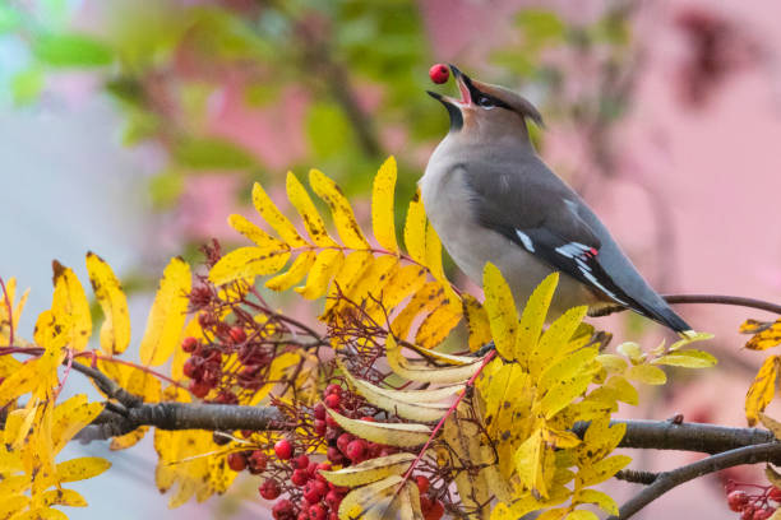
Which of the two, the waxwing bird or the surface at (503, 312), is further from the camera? waxwing bird
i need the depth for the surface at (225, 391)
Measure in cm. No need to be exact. 60
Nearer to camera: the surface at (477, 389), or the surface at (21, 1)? surface at (477, 389)
